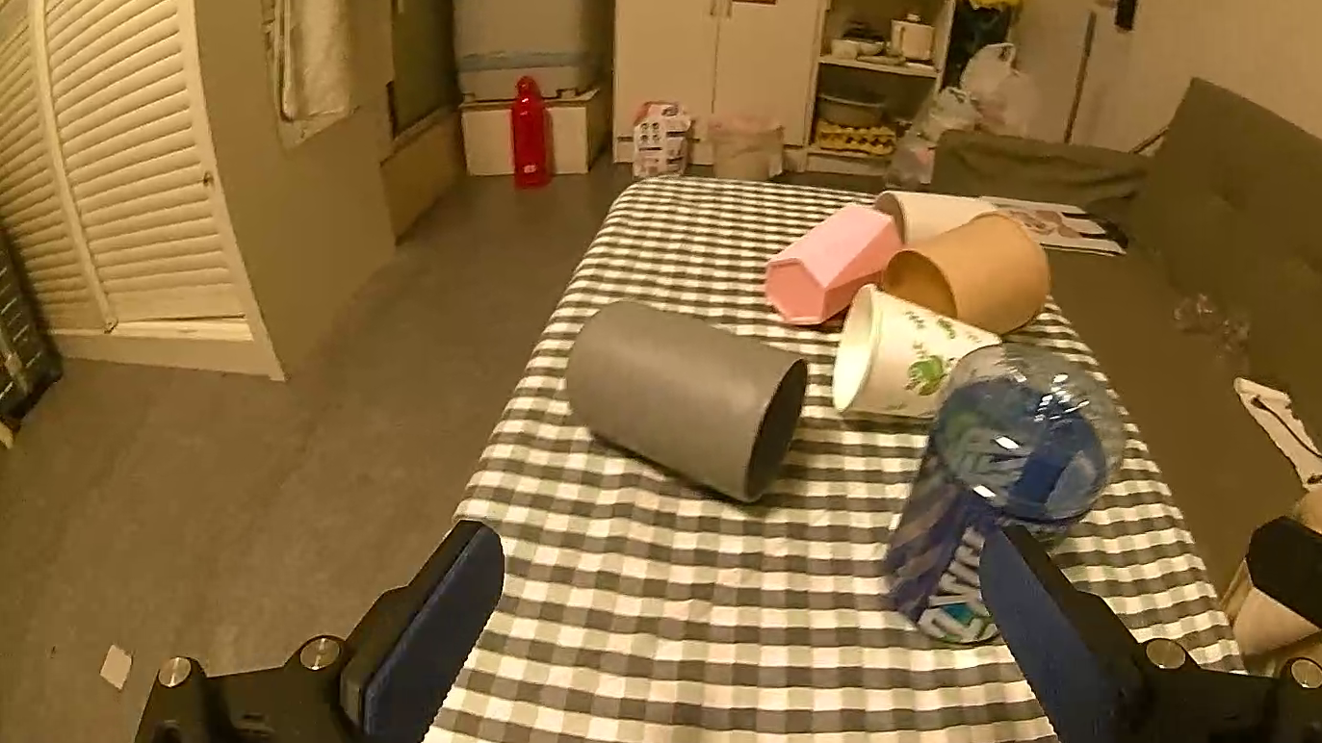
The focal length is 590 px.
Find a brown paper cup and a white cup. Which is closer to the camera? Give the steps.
Brown paper cup: pixel (983, 273), depth ≈ 34.4 cm
White cup: pixel (897, 351), depth ≈ 28.5 cm
Compare the depths: 28.5 < 34.4
Closer to the camera: white cup
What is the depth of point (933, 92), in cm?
203.5
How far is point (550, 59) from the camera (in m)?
1.750
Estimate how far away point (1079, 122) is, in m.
1.567
